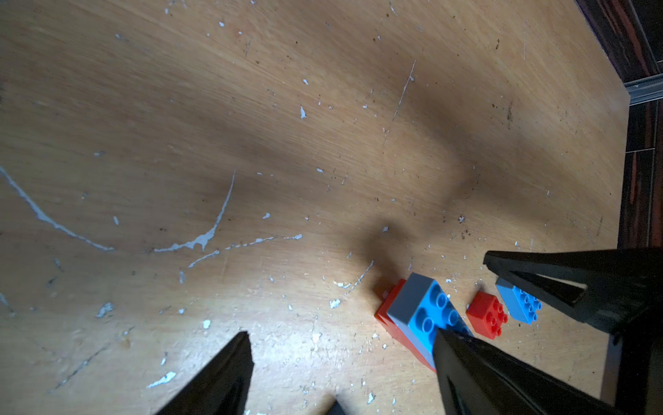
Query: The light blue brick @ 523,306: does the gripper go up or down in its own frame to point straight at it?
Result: down
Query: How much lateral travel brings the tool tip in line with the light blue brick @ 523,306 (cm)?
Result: 22.4 to the right
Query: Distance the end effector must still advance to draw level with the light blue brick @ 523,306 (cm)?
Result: 13.8
